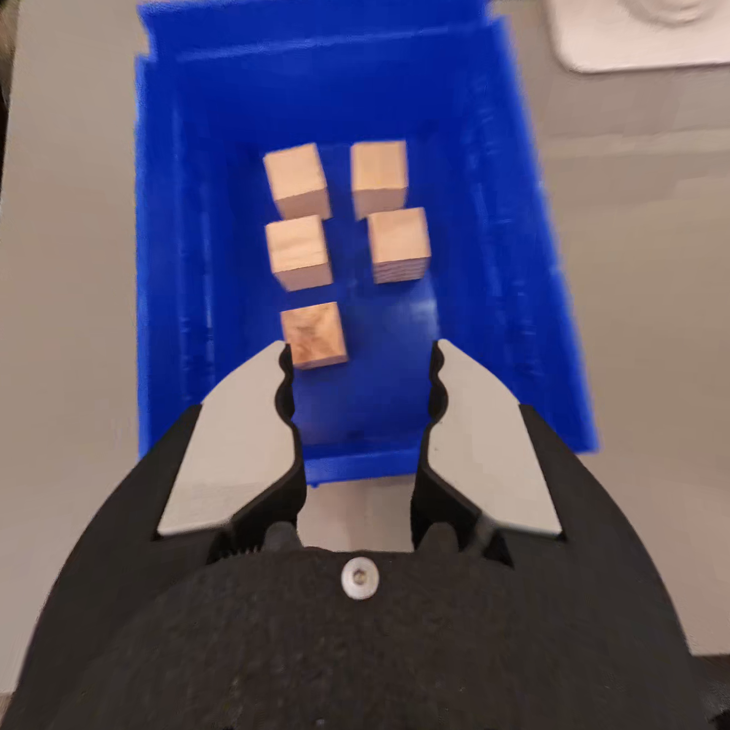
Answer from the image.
Question: Estimate the camera's range to the table at pixel (71, 237).
Answer: Looks like 11 inches.

Question: Estimate depth: the blue bin at pixel (513, 237).
Answer: 7 inches or so.

Question: From the camera's point of view, is the surface at (372, 153) or the surface at (505, 508) farther away?
Answer: the surface at (372, 153)

Question: What's the depth to the surface at (676, 420)?
Answer: Looks like 10 inches.

Question: Range to the surface at (698, 243)?
Answer: About 10 inches from the camera.

Question: Depth of the surface at (517, 25) from the viewer?
Answer: Approximately 12 inches.

Question: depth from camera for the surface at (528, 195)
Answer: The surface at (528, 195) sits about 7 inches away.

